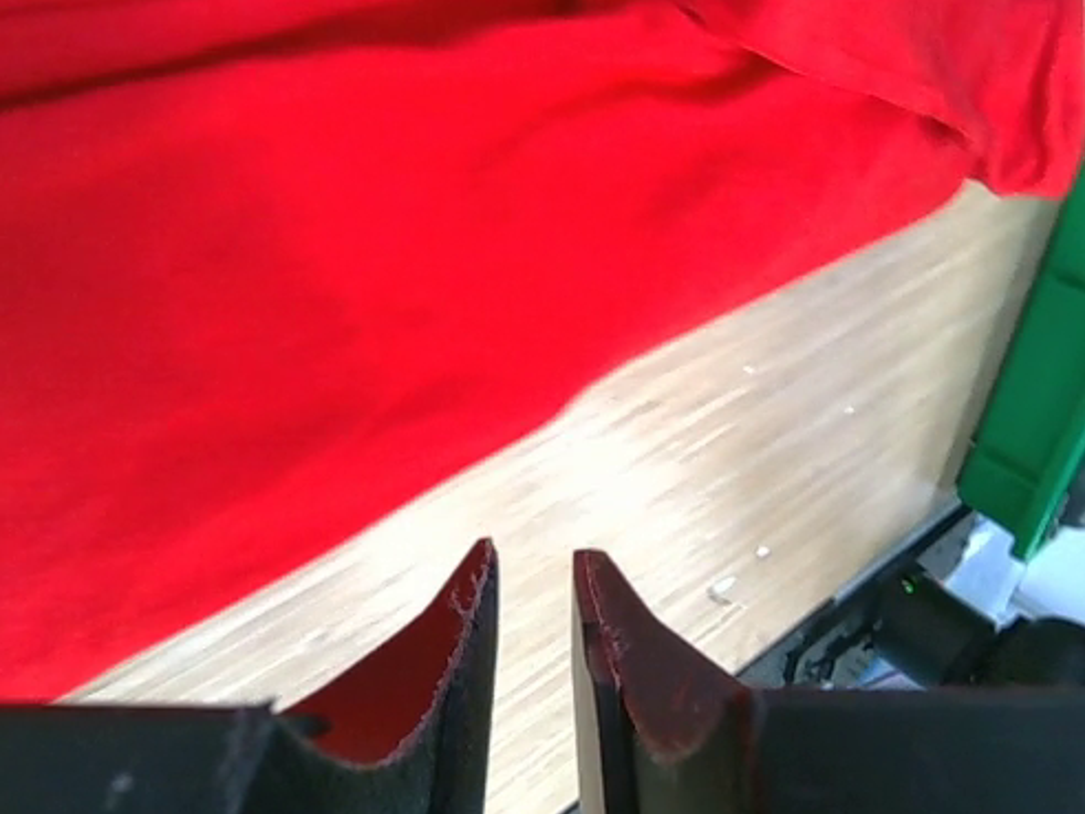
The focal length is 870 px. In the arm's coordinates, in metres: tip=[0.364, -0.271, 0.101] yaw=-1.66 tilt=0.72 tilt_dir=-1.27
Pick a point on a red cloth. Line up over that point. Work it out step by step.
Red cloth: pixel (250, 219)
Going straight down, the gripper lands at: (334, 378)
Gap right in the picture ≈ -0.010 m
Gap up in the picture ≈ 0.038 m
Picture right, in the arm's axes = (cos(yaw), sin(yaw)) = (cos(-1.66), sin(-1.66)) = (-0.089, -0.996)
Picture up, in the arm's axes = (-sin(yaw), cos(yaw)) = (0.996, -0.089)
Move = gap right * picture right + gap up * picture up = -0.010 * (-0.089, -0.996) + 0.038 * (0.996, -0.089) = (0.039, 0.007) m
Goal = tip + move = (0.364, -0.271) + (0.039, 0.007) = (0.403, -0.264) m
Distance to move = sqrt(0.039^2 + 0.007^2) = 0.040 m
Lined up already (within 0.02 m)? 0.040 >= 0.02, so no
